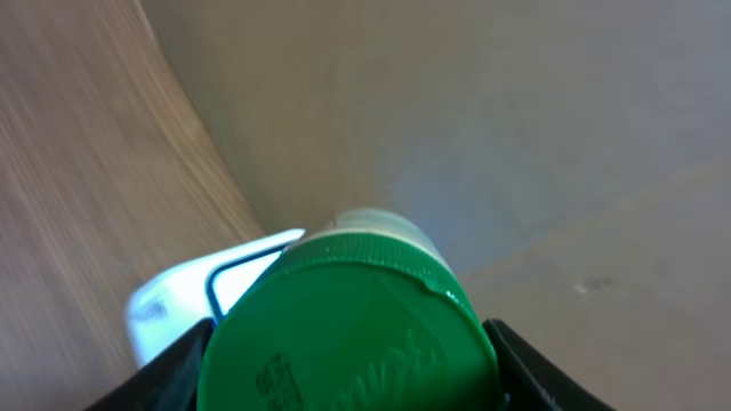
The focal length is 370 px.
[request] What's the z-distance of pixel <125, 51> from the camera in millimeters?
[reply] 357
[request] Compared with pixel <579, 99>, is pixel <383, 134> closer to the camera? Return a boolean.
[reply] false
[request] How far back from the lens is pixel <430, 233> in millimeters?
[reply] 281
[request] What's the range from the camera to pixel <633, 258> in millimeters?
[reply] 213
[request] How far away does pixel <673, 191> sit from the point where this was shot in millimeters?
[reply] 197
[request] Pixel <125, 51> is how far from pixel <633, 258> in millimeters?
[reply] 452
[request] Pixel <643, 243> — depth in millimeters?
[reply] 209
